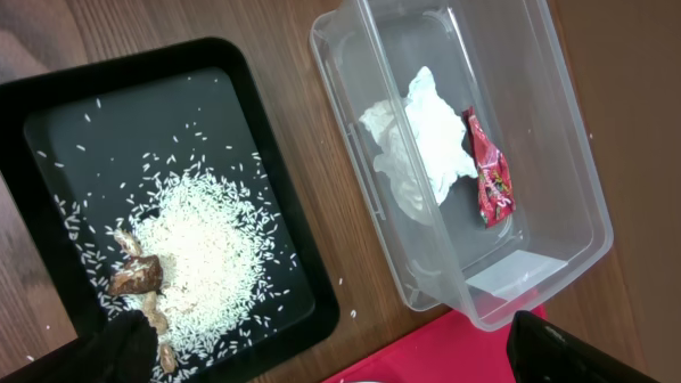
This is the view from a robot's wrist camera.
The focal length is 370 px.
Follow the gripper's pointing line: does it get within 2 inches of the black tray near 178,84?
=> No
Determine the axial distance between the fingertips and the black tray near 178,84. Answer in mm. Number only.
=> 261
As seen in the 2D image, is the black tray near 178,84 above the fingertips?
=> Yes
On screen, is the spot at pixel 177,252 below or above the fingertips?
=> Above
